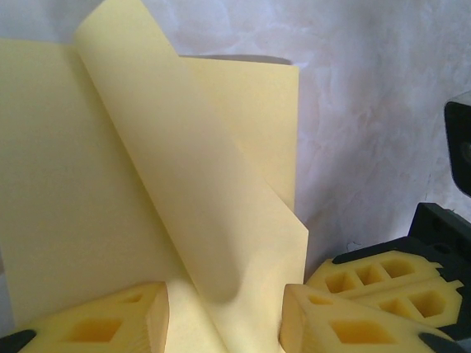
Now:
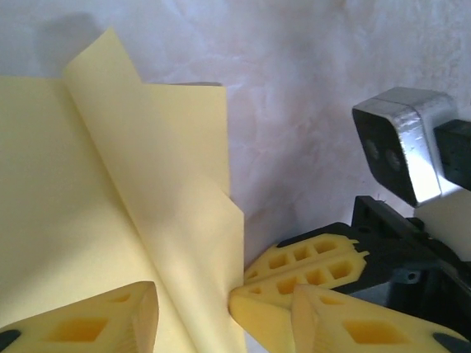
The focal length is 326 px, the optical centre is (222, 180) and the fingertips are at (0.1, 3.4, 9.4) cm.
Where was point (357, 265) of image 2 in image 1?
[451, 301]
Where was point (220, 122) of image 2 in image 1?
[290, 110]
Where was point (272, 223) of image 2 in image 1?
[327, 227]
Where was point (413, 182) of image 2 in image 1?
out of view
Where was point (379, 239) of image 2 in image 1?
[466, 264]
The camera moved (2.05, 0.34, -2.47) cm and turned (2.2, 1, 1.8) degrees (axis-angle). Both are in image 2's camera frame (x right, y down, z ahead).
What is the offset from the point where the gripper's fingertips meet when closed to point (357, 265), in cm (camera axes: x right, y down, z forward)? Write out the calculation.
In image 1: (451, 301)
Lens distortion: small
Corrected for the turn = (451, 301) rotated by (-2.2, -1, -1.8) degrees = (450, 307)
Disparity in x = 450 − 357 = 93 px
Pixels from centre = 450 − 222 = 228 px
Depth = (focal length × move right − pixels from centre × move ahead) ÷ disparity = (326 × 2.05 − 228 × (-2.47)) ÷ 93 = (668.3 − (-563.16)) ÷ 93 = 1231.46 ÷ 93 = 13.2 cm
Right of the camera = (x − centre x) × depth ÷ focal length = (357 − 222) × 13.2 ÷ 326 = 5.5 cm
Down from the camera = (y − centre y) × depth ÷ focal length = (265 − 180) × 13.2 ÷ 326 = 3.4 cm
From the fingertips = (right, down, depth) − fingertips = (5.5, 3.4, 13.2) − (0.1, 3.4, 9.4) = (5.4, 0.0, 3.8) cm
Between the fingers? no
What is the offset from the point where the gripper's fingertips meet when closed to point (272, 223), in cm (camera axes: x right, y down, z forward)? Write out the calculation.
In image 1: (327, 227)
Lens distortion: small
Corrected for the turn = (327, 227) rotated by (-2.2, -1, -1.8) degrees = (323, 236)
Disparity in x = 323 − 272 = 51 px
Pixels from centre = 323 − 222 = 101 px
Depth = (focal length × move right − pixels from centre × move ahead) ÷ disparity = (326 × 2.05 − 101 × (-2.47)) ÷ 51 = (668.3 − (-249.47)) ÷ 51 = 917.77 ÷ 51 = 18.0 cm
Right of the camera = (x − centre x) × depth ÷ focal length = (272 − 222) × 18.0 ÷ 326 = 2.8 cm
Down from the camera = (y − centre y) × depth ÷ focal length = (223 − 180) × 18.0 ÷ 326 = 2.4 cm
From the fingertips = (right, down, depth) − fingertips = (2.8, 2.4, 18.0) − (0.1, 3.4, 9.4) = (2.7, -1.0, 8.6) cm
Between the fingers? no
